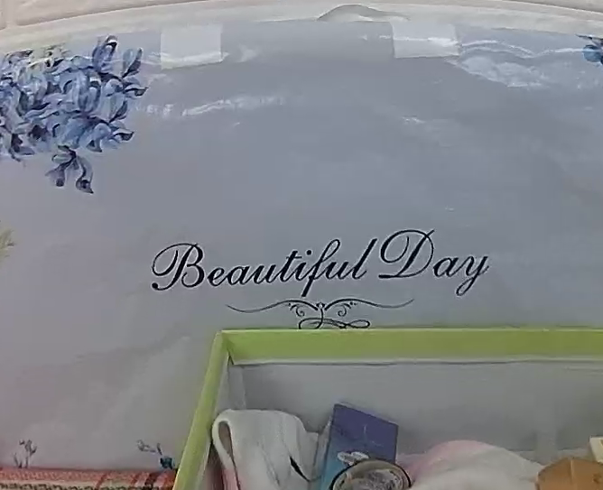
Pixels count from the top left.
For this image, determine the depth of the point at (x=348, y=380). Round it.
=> Roughly 36 cm.
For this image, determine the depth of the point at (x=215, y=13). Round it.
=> Roughly 32 cm.
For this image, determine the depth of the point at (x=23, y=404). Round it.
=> Roughly 39 cm.
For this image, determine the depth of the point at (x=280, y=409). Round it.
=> Roughly 37 cm.
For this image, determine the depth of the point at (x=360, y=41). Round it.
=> Roughly 31 cm.
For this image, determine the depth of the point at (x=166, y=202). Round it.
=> Roughly 34 cm.
